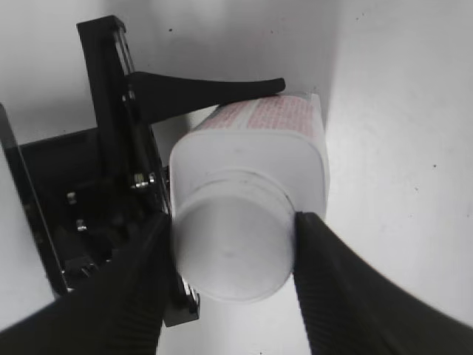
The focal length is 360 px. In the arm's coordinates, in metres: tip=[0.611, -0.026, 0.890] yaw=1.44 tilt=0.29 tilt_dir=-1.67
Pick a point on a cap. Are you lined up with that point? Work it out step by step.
Cap: at (233, 248)
Spot straight below the gripper: (234, 240)
Gap right in the picture ≈ 0.003 m
Gap up in the picture ≈ 0.007 m (as if seen from straight overhead; perspective puts the point's pixel below the landing spot)
Picture right, in the arm's axes = (cos(yaw), sin(yaw)) = (cos(1.44), sin(1.44)) = (0.130, 0.991)
Picture up, in the arm's axes = (-sin(yaw), cos(yaw)) = (-0.991, 0.130)
Move = gap right × picture right + gap up × picture up = 0.003 × (0.130, 0.991) + 0.007 × (-0.991, 0.130) = (-0.007, 0.004) m
Goal = tip + move = (0.611, -0.026) + (-0.007, 0.004) = (0.604, -0.022) m
Distance to move = √((-0.007)² + 0.004²) = 0.008 m
Lined up (within 0.02 m)? 0.008 < 0.02, so yes
